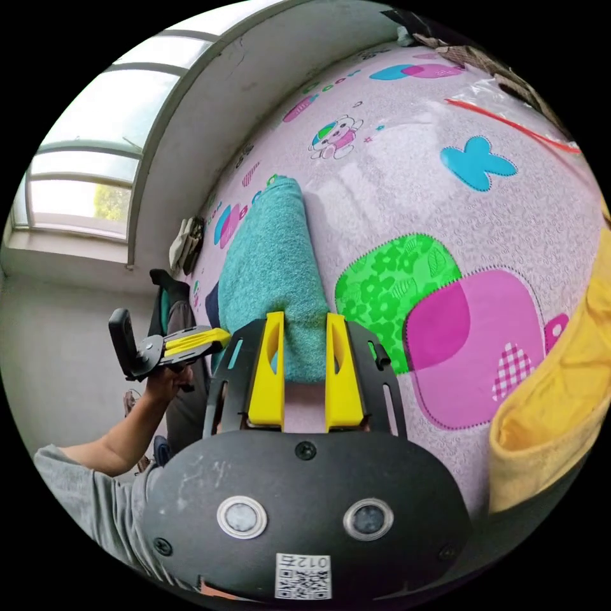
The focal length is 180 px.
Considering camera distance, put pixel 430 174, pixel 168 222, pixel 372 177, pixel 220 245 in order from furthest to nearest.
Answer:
pixel 168 222
pixel 220 245
pixel 372 177
pixel 430 174

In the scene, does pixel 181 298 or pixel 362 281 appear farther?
pixel 181 298

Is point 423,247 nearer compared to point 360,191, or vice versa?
point 423,247

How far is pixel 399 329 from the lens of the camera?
16.6cm

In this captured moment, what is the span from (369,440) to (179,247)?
0.97 metres

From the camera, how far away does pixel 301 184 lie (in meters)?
0.29

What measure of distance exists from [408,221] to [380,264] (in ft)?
0.20

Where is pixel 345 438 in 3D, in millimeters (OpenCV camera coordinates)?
(12, 40, 47)

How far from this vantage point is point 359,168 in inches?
8.27

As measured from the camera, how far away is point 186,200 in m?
0.85

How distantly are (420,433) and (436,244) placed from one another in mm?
192

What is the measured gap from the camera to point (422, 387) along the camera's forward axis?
0.14 m

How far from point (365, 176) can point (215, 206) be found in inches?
31.48

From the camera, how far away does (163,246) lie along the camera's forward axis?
3.622 ft

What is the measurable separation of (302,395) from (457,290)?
0.23 m

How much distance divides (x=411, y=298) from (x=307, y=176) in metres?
0.29

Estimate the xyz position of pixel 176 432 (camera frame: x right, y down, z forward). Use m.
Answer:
(-0.349, 0.320, 0.331)

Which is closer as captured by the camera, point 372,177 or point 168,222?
point 372,177

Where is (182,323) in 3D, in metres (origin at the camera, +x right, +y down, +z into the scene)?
(-0.492, 0.046, 0.605)

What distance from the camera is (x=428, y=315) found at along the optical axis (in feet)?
0.48

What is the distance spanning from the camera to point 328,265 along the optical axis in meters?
0.23

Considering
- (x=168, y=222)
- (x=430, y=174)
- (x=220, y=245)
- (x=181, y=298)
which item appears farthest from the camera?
(x=168, y=222)

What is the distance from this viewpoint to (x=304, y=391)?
0.788ft
